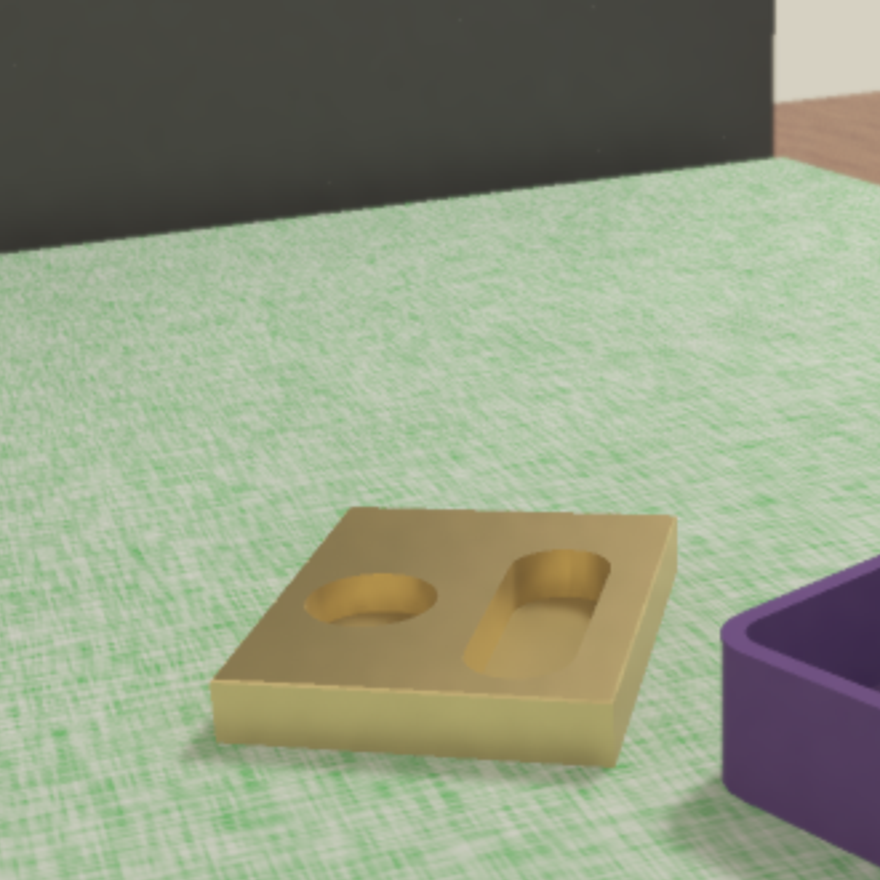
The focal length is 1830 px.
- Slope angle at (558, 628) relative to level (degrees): 0 deg
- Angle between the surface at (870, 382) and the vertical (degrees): 90 deg
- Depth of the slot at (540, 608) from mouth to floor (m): 0.01 meters
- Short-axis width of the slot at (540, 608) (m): 0.02 meters
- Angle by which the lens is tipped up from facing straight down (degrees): 72 deg
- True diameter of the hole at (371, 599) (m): 0.03 meters
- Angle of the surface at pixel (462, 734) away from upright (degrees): 0 deg
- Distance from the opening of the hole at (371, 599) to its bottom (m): 0.01 meters
